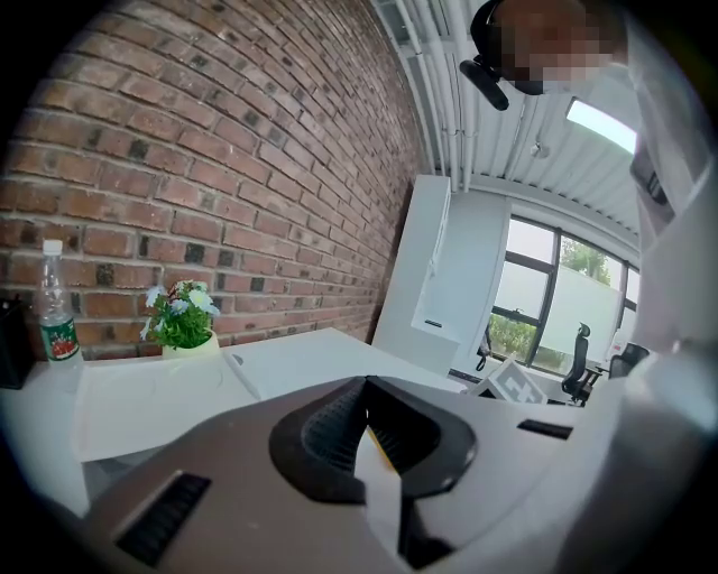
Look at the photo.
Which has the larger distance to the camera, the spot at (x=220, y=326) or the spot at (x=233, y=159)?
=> spot at (x=220, y=326)
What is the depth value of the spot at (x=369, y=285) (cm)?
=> 110.2
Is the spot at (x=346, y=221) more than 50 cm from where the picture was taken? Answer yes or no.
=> Yes.
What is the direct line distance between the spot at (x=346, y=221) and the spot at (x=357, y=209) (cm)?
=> 10.4
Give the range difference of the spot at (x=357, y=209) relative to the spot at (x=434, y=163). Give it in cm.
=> -102.7
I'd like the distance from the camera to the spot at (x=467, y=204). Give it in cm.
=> 202.0
